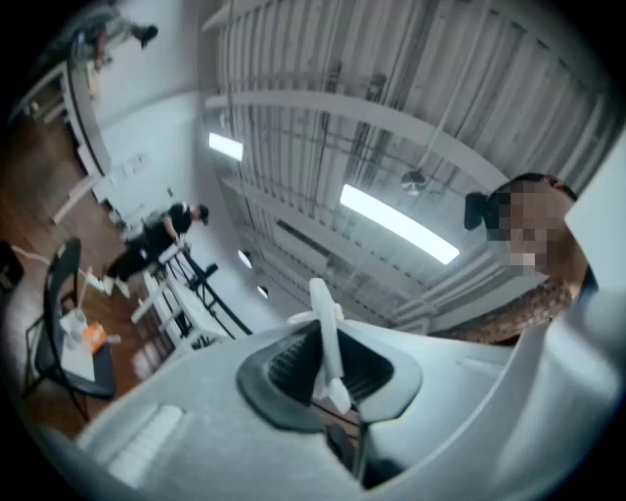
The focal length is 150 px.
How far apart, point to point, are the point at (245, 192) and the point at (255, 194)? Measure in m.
About 0.273 m.
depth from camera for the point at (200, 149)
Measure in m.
About 2.256 m.
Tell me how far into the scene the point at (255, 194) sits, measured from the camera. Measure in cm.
About 278.5 cm.
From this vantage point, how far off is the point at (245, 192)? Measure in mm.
About 2806 mm.
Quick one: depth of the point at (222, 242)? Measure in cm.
About 406.2 cm.
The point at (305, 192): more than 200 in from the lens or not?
Nope.
